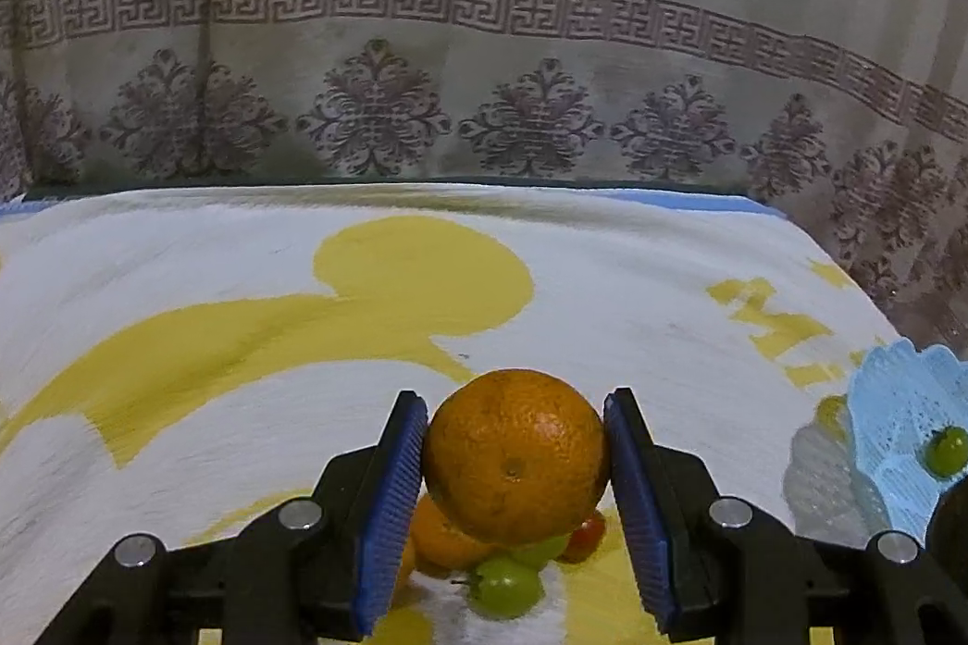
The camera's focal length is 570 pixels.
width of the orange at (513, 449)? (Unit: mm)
37 mm

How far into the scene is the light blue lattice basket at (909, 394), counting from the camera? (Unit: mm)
314 mm

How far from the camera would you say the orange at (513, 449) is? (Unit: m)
0.10 m

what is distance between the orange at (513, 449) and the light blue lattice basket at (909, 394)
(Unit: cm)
35 cm

